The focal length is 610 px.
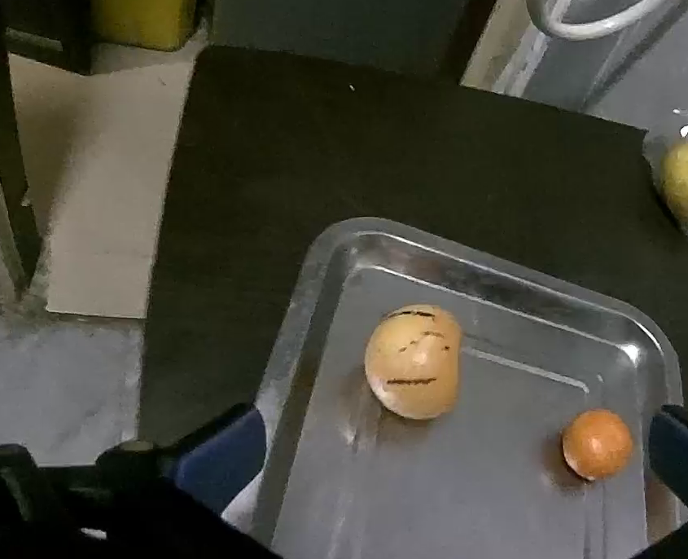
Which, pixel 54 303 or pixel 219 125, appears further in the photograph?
pixel 54 303

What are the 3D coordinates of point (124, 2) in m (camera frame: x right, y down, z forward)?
(-0.603, -0.704, 1.394)

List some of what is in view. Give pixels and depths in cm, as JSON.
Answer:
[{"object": "matte black mat", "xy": [388, 138], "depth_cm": 36.8}, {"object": "metal tray", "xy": [647, 345], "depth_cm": 29.9}, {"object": "small orange fruit", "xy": [598, 441], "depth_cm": 24.0}]

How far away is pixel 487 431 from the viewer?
0.860 feet

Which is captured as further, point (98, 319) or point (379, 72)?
point (98, 319)

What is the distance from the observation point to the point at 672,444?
0.113 meters

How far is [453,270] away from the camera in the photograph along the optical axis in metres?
0.302

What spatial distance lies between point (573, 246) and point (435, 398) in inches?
6.71

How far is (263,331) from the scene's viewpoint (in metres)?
0.270

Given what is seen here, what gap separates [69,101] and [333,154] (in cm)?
128.1

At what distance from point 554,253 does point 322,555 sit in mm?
222

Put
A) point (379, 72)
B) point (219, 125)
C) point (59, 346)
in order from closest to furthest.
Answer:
point (219, 125), point (379, 72), point (59, 346)

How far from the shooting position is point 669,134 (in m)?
0.381

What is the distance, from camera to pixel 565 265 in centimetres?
33.8

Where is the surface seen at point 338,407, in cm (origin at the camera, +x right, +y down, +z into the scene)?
(-0.3, 5.4, 25.5)

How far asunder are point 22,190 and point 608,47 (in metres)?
0.952

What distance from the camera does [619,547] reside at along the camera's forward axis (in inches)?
9.28

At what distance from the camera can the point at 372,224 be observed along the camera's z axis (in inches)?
11.88
